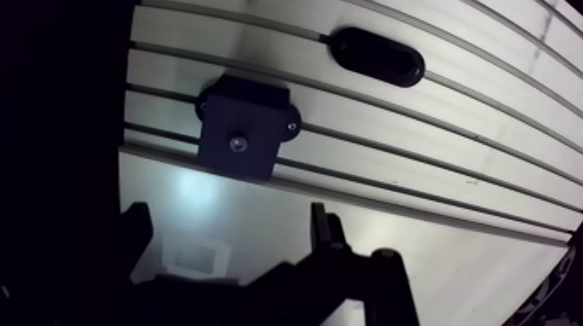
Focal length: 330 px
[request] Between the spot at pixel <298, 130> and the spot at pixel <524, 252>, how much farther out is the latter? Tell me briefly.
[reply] The spot at pixel <524, 252> sits 0.108 m further back.
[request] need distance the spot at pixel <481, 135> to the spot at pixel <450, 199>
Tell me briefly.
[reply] Estimated: 0.105 m.
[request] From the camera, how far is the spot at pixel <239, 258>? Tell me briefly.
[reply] I'd estimate 0.467 m.
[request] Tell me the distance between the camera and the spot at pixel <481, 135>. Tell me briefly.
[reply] I'd say 0.373 m.
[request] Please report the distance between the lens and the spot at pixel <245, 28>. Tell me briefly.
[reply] I'd estimate 0.315 m.
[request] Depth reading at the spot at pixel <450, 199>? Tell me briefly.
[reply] The depth is 0.430 m.
